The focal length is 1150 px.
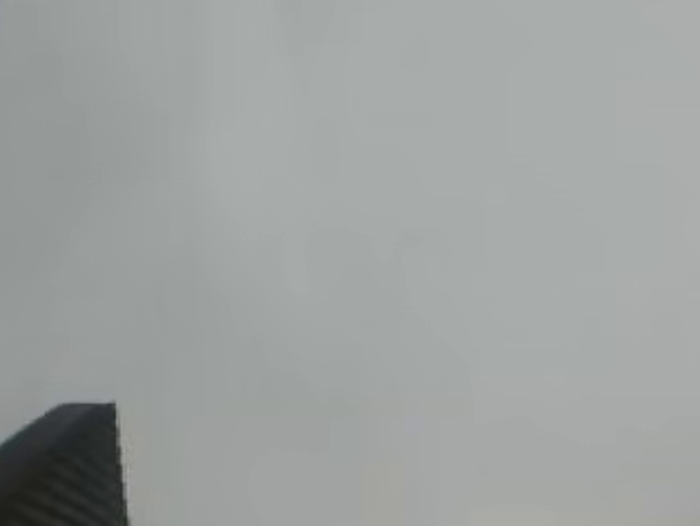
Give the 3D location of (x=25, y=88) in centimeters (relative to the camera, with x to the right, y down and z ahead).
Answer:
(-14.9, -8.2, 55.6)

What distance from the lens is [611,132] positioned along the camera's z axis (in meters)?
0.517

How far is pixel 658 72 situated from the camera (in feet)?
1.769

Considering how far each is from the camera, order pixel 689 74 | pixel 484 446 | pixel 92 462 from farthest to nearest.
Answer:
1. pixel 689 74
2. pixel 484 446
3. pixel 92 462

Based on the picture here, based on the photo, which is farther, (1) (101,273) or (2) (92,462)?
(1) (101,273)

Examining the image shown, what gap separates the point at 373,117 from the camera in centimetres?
53.2

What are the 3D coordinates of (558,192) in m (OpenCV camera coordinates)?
(0.091, -0.031, 0.499)

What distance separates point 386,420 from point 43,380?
0.133 metres

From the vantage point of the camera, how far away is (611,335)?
1.490 ft

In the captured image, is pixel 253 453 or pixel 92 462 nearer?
pixel 92 462

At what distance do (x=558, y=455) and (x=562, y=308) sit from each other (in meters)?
0.065

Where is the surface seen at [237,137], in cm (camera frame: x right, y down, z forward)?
(-5.1, -5.7, 53.0)

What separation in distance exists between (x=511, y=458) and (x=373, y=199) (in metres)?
0.135

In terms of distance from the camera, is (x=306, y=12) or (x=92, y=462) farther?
(x=306, y=12)

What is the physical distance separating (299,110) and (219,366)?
0.138 meters

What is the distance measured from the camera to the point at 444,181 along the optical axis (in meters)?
0.507

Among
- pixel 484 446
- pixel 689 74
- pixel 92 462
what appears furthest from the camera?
pixel 689 74

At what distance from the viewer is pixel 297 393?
1.477ft

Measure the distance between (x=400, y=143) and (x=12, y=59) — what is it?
193 mm

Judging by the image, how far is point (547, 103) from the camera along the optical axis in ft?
1.744

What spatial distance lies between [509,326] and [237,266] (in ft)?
0.380

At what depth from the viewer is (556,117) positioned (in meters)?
0.525

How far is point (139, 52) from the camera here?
1.858 ft
